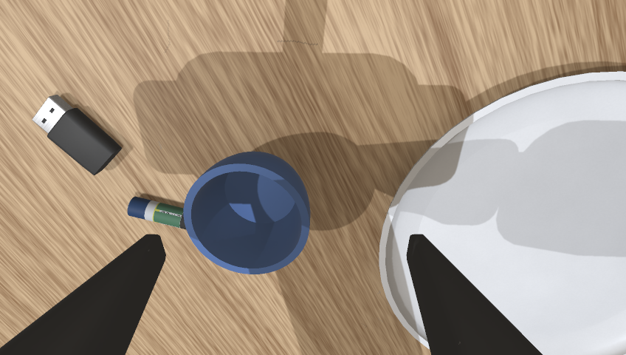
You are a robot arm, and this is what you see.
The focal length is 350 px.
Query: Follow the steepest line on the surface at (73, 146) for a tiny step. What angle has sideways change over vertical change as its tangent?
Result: about 90 degrees
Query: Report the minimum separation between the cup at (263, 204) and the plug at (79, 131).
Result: about 50 millimetres
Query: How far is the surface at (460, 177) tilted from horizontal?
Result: about 0 degrees
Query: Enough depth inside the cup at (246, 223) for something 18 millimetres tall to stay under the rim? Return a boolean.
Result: true
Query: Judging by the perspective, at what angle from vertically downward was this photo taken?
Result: about 24 degrees
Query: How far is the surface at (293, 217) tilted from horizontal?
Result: about 71 degrees
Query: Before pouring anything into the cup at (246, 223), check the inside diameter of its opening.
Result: about 47 millimetres
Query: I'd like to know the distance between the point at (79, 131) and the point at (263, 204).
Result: about 93 millimetres
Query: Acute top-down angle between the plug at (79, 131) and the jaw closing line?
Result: about 48 degrees
